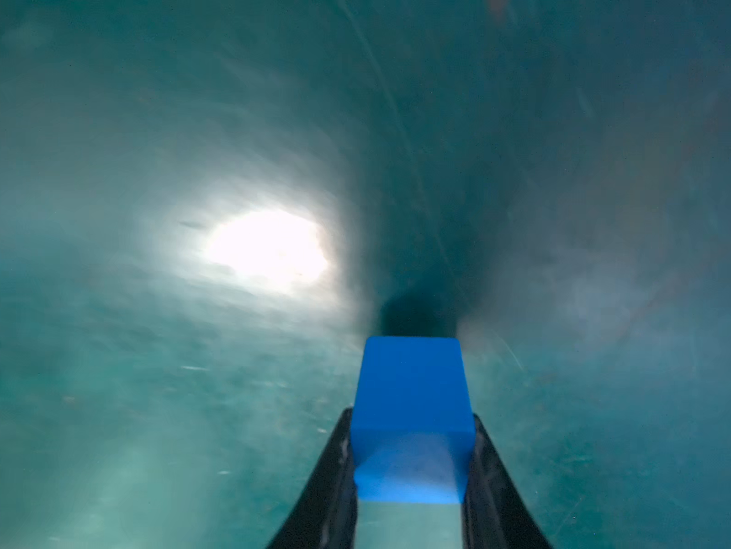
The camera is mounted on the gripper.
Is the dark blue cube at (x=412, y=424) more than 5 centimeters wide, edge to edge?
no
